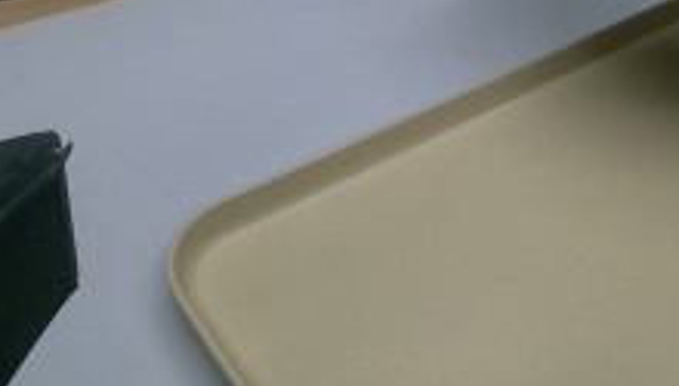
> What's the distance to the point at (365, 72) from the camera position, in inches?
~14.4 inches
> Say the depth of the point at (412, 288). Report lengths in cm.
~24.6 centimetres
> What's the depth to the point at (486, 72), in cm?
~36.6 centimetres
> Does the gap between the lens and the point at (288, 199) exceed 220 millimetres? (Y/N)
Y
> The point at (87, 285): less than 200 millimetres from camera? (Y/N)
N
